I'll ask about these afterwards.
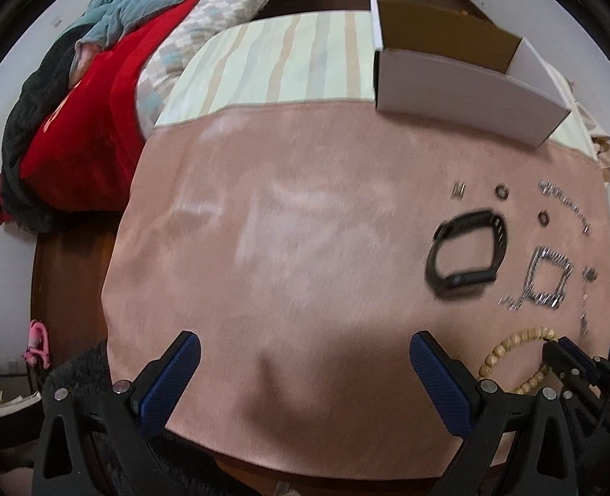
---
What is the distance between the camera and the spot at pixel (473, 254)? 6.1 in
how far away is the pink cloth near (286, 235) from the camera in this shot 7.2 in
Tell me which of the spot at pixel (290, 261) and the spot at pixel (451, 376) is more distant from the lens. the spot at pixel (290, 261)
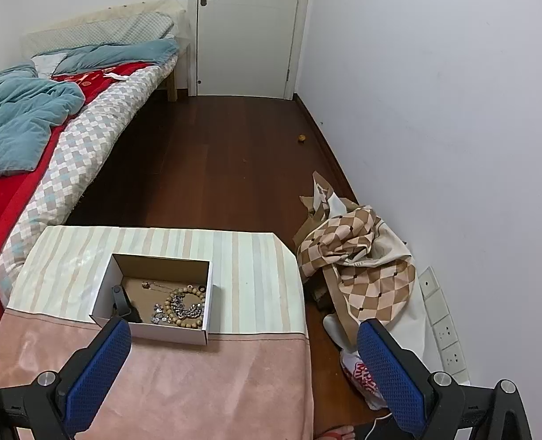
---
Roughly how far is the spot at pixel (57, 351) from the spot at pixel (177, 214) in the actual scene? 35.6 in
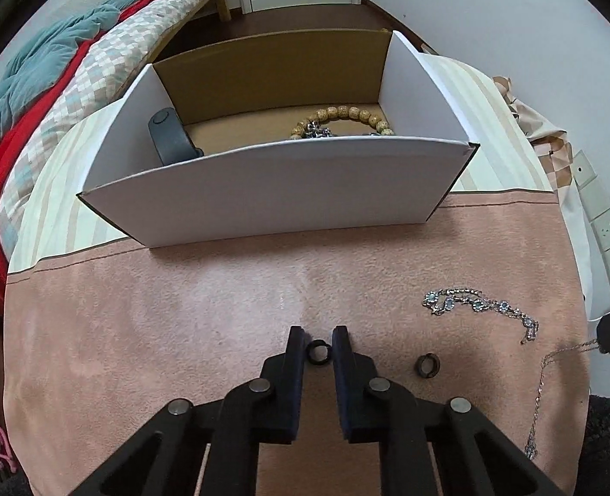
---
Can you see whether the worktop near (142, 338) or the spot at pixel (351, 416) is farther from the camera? the worktop near (142, 338)
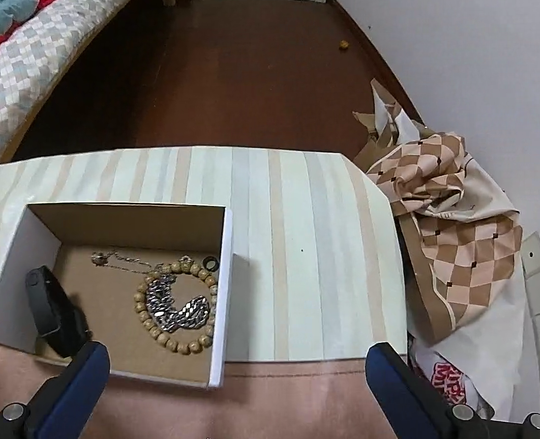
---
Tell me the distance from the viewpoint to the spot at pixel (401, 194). 23.2 in
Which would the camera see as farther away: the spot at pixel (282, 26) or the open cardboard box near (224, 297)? the spot at pixel (282, 26)
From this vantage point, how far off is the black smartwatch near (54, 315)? 7.1 in
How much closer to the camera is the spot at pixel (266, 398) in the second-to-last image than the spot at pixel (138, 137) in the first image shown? 8.5 in
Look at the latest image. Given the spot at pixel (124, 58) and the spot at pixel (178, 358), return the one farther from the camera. the spot at pixel (124, 58)
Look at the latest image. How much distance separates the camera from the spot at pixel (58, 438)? 2.1 in
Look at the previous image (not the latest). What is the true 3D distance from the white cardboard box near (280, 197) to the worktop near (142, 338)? 4.6 in
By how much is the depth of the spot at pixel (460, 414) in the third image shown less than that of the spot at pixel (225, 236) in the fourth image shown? 5.7 in
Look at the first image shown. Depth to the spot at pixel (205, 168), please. 8.3 in
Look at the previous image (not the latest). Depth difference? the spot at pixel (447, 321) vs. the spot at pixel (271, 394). 2.1 in
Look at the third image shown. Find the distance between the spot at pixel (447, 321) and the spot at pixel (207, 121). 9.0 in
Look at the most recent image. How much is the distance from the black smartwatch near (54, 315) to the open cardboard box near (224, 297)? 5.2 in
